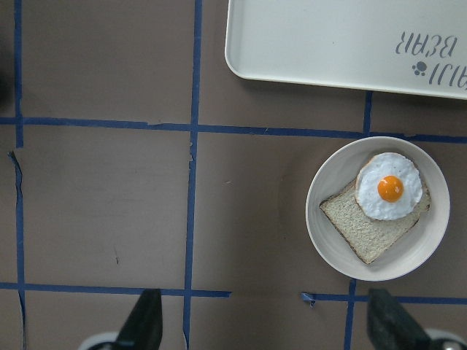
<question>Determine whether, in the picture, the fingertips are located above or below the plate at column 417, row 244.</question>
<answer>below</answer>
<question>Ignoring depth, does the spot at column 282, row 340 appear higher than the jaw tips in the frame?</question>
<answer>no</answer>
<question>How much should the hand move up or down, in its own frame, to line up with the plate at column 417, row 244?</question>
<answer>down 7.3 cm</answer>
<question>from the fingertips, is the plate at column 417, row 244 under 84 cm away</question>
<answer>yes</answer>
